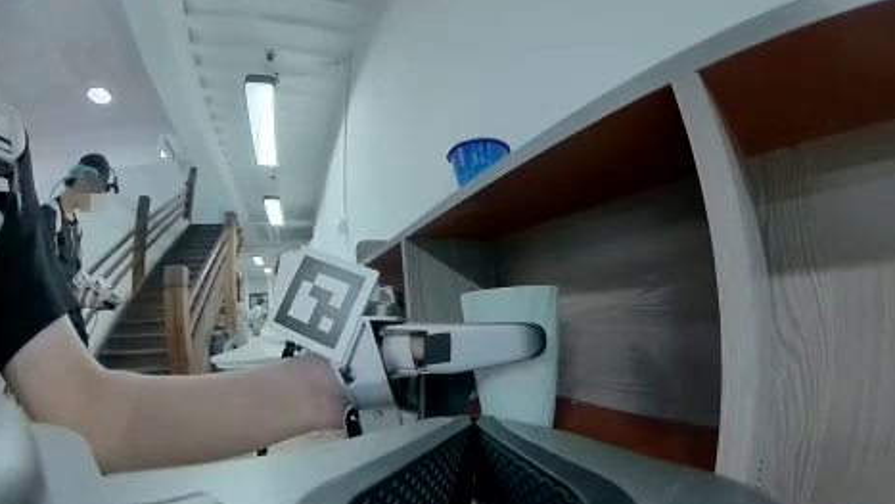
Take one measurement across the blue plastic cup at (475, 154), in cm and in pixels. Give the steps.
Real span: about 5.7 cm
Endpoints: (452, 170), (497, 140)
Apparent span = sqrt((497 - 452)^2 + (170 - 140)^2) = 54 px
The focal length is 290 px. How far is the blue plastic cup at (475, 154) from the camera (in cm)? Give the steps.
Distance from the camera = focal length * real span / apparent span = 290 * 5.7 / 54 = 30.6 cm
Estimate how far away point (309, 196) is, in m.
3.511
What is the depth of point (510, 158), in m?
0.182
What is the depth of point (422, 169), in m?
0.634
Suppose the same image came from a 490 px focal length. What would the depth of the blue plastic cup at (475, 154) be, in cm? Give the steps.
Distance from the camera = focal length * real span / apparent span = 490 * 5.7 / 54 = 51.7 cm
